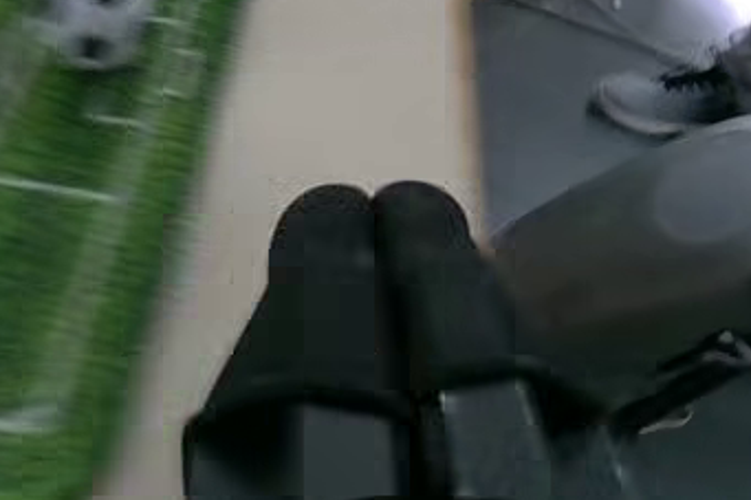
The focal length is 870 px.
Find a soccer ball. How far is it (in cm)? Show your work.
Pixel: (95, 7)
Opposite edges: (38, 16), (150, 16)
Size in pixels = 150 - 38 = 112 px
Actual size ≈ 2.5 cm
Depth = focal length × actual size / size in pixels = 870 × 2.5 / 112 = 19.4 cm
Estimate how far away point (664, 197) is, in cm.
37.0
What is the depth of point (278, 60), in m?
0.21
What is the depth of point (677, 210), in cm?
36.2
